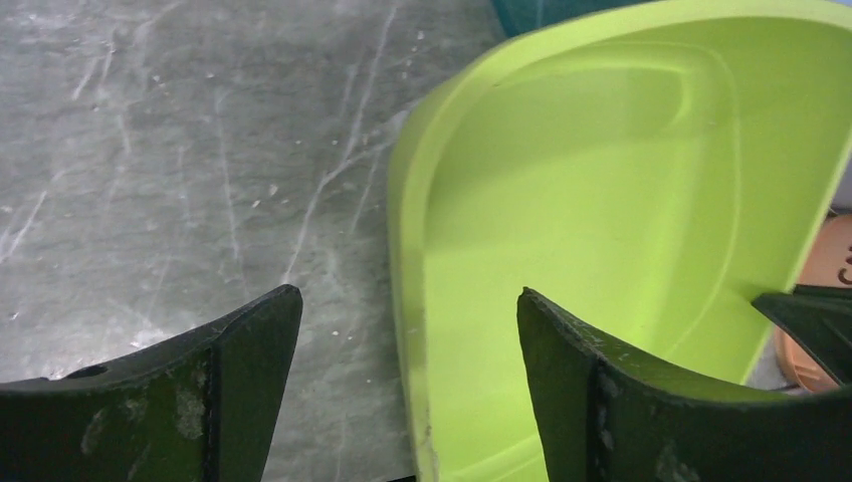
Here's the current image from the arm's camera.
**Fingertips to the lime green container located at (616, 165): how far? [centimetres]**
It's 19.9 centimetres.

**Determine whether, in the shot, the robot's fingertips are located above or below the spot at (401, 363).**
In the shot, the robot's fingertips are above the spot at (401, 363).

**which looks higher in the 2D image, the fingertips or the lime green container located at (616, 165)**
In the 2D image, the lime green container located at (616, 165) appears higher than the fingertips.

